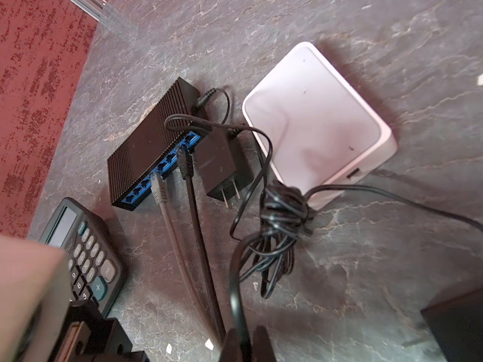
Q1. In a left-right flipped copy of this picture, which side would the switch be on relative to the adapter, left or right?
A1. Right

Q2. A lid slides in horizontally and hides the switch only after hiding the adapter. From which side of the image does it enter: right or left?
A2. Right

